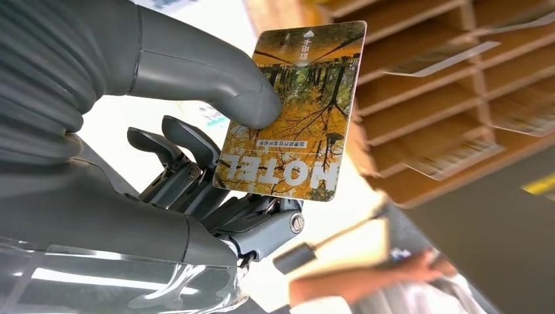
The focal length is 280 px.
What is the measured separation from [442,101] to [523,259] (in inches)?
8.14

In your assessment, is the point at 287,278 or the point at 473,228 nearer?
the point at 473,228

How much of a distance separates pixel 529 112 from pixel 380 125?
0.122m

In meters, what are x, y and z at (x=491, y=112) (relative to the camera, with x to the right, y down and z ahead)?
(0.188, -0.042, 0.244)

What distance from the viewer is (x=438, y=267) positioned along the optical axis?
636mm

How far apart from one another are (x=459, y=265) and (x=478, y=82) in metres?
0.206

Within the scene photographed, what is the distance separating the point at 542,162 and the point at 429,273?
35.1cm

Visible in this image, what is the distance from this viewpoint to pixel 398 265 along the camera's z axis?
636 mm

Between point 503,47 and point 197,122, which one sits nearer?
point 503,47

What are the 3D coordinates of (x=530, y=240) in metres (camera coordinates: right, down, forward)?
(0.282, 0.089, 0.310)

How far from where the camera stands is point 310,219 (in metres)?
0.462

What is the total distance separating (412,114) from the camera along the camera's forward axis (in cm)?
23.4

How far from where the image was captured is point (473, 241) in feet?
1.090

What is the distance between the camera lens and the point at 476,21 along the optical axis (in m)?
0.217

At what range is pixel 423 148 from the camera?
0.794 feet

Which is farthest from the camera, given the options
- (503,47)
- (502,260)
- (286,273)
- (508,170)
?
(286,273)

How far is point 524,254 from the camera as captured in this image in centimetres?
29.9

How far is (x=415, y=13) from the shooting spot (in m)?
0.203

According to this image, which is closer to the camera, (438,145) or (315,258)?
(438,145)

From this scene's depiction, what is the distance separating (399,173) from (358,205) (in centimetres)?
21.9

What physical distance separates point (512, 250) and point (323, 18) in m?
0.320

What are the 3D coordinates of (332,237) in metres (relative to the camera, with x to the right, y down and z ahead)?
(0.101, 0.140, 0.511)

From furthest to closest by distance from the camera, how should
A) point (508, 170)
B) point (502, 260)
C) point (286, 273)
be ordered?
1. point (286, 273)
2. point (508, 170)
3. point (502, 260)
